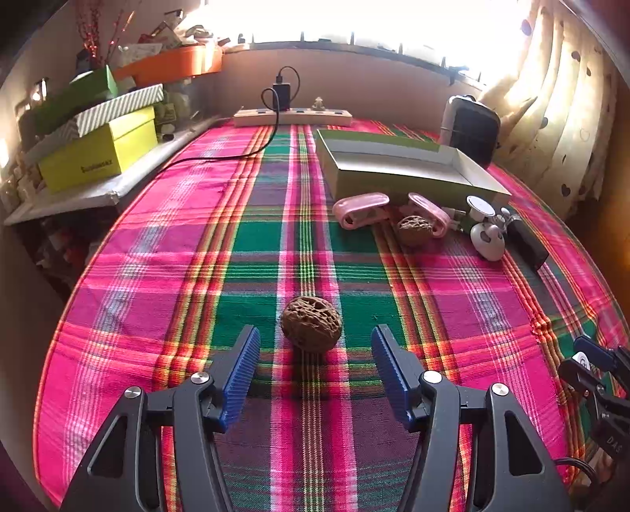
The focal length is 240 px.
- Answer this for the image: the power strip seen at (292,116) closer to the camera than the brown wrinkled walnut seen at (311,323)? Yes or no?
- no
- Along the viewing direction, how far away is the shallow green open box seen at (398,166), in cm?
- ~30.3 centimeters
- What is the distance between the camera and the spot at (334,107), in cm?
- ~57.4 centimeters
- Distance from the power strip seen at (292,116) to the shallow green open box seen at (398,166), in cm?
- ~27.0 centimeters
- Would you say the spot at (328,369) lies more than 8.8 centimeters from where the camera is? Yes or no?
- yes
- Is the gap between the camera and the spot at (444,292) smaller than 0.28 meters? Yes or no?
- yes
